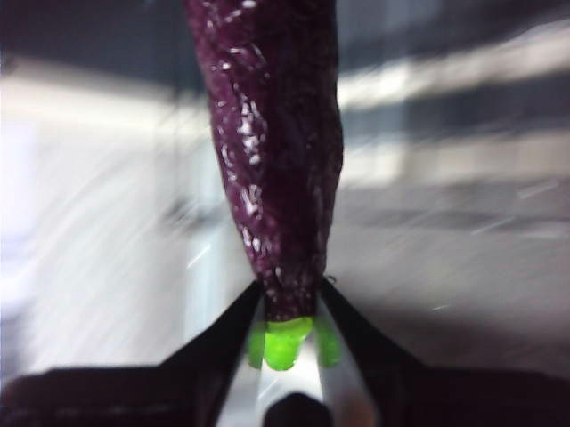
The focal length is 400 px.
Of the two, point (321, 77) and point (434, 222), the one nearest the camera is point (321, 77).
